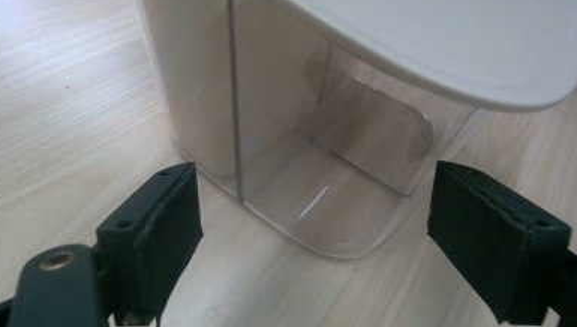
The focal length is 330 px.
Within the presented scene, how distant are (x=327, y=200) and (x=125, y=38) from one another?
220mm

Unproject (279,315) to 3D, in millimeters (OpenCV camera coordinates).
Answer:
(-4, 68, 146)

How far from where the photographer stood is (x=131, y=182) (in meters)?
0.181

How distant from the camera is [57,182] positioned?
0.176 meters

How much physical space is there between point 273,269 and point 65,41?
249 mm

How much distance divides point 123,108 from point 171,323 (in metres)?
0.145

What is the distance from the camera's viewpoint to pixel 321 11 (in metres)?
0.078

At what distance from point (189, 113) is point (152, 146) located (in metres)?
0.053

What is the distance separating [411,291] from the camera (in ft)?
0.524

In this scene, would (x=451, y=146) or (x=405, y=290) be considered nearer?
(x=405, y=290)

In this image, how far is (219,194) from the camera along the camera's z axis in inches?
7.20

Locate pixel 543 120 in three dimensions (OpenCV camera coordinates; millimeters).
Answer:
(203, -34, 260)

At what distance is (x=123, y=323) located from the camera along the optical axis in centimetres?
6.9

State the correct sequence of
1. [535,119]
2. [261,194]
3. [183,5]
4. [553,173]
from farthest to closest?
[535,119]
[553,173]
[261,194]
[183,5]

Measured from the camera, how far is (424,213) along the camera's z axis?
0.190m

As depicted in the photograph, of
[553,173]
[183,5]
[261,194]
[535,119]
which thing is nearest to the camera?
[183,5]

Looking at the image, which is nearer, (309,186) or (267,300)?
(267,300)

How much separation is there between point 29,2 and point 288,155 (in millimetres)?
288

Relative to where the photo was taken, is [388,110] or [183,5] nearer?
[183,5]

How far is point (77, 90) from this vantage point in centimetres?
22.2

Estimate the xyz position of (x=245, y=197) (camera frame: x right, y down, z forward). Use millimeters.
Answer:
(-24, 19, 181)

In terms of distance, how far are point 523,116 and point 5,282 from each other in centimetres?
34.8

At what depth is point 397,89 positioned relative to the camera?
10.42 inches
